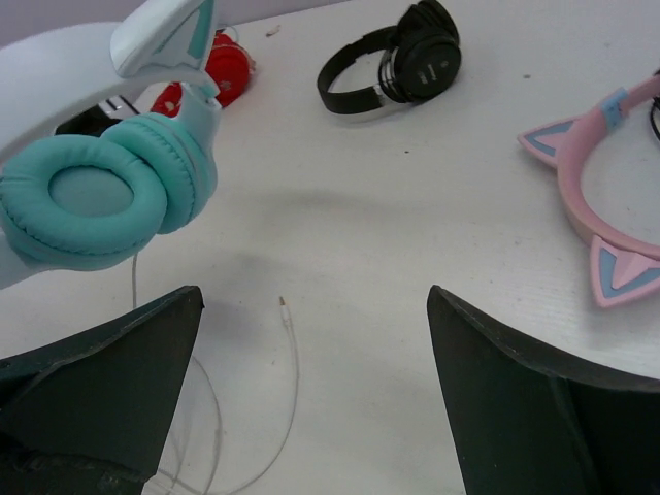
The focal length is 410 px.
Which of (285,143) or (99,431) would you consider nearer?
(99,431)

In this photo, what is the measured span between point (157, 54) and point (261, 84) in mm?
492

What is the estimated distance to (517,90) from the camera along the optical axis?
0.395m

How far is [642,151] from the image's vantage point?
307 mm

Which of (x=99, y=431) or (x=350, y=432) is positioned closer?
(x=99, y=431)

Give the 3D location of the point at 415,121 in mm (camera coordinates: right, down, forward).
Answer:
(91, -141, 431)

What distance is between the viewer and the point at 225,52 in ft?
1.869

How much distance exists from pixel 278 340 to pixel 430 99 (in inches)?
11.87

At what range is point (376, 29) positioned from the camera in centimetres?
56.4

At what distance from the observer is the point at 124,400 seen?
0.313ft

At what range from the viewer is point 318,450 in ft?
0.940

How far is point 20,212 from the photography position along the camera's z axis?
0.206 m

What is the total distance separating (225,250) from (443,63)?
0.299 metres

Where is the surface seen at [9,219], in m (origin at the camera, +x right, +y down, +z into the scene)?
(-0.166, -0.018, 0.206)

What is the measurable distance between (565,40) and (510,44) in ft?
0.173

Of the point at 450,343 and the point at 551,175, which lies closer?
the point at 450,343

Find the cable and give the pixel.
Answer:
[296, 382]

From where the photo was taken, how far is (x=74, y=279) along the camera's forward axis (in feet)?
1.746
